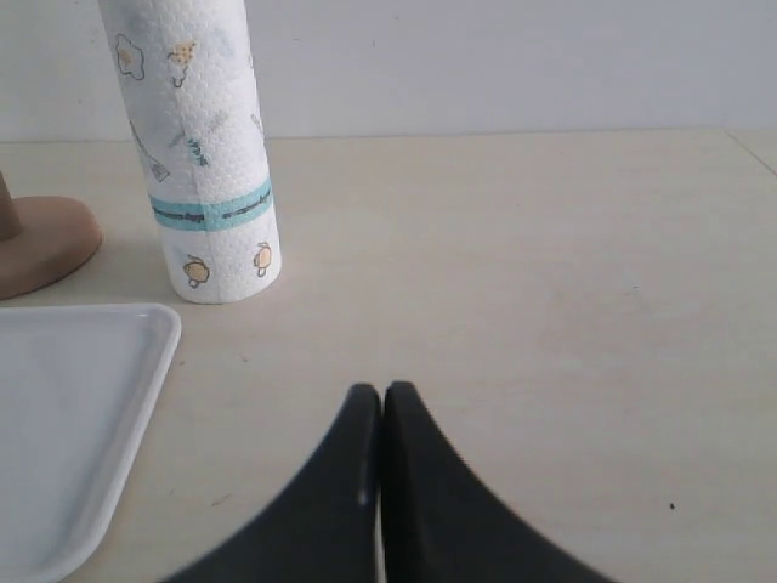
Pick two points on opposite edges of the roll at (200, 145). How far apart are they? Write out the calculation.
True span ≈ 7.7 cm
Endpoints: (138, 155), (263, 136)
Span in the image = √((263 − 138)² + (155 − 136)²) = 126 px
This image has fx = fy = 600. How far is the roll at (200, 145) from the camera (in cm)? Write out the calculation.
Depth = focal length × true span ÷ span in the image = 600 × 7.7 ÷ 126 = 36.7 cm
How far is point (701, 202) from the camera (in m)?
0.53
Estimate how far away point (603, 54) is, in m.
0.60
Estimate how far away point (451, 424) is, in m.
0.34
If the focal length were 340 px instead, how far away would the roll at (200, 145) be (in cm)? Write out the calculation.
Depth = focal length × true span ÷ span in the image = 340 × 7.7 ÷ 126 = 20.8 cm
